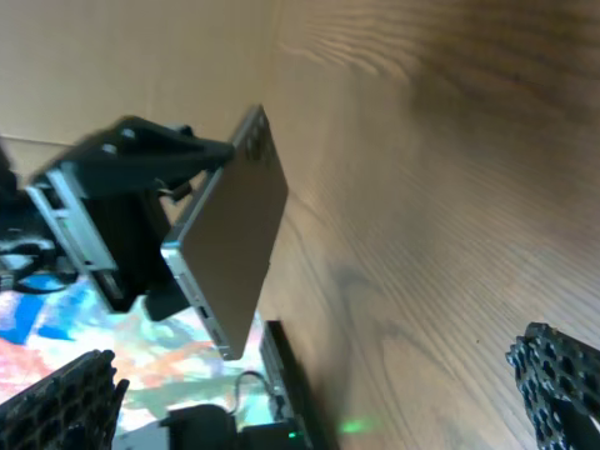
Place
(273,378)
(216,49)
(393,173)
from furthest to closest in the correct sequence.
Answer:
(216,49), (273,378), (393,173)

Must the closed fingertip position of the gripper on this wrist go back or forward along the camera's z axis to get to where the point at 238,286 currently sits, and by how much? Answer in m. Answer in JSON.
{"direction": "forward", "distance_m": 0.113}

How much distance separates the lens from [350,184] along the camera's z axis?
44.7cm

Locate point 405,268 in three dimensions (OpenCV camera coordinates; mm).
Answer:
(89, 36, 343)

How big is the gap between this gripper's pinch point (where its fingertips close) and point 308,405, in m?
0.448

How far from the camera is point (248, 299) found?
0.715ft

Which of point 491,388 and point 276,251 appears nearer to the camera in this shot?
point 491,388

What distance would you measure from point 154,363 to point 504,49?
1.071 meters

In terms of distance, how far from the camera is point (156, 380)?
109.6 centimetres

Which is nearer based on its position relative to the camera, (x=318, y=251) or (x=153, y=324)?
(x=318, y=251)

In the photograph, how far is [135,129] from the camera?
0.756 ft

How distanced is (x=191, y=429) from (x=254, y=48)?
66.8cm

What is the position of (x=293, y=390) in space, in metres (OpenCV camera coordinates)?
(-0.009, 0.212, 0.521)

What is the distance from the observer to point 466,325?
0.897 ft

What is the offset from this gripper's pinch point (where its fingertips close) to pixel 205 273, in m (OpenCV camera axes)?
(-0.041, -0.013, 0.084)

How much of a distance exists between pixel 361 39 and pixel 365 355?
1.107ft

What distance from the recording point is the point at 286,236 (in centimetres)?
63.3

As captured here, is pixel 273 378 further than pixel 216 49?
No

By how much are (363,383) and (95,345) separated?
2.748 feet

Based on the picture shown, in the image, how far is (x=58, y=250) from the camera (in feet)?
0.768

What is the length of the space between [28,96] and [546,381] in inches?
34.21

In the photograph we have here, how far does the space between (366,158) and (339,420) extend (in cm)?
27.8

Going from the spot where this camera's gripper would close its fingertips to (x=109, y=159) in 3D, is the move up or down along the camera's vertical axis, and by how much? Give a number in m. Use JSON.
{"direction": "up", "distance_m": 0.067}

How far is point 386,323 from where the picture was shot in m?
0.363

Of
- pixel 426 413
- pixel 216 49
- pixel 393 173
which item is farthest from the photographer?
pixel 216 49

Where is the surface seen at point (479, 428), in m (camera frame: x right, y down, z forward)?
(0.114, 0.130, 0.257)

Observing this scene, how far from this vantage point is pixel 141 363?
1057 mm
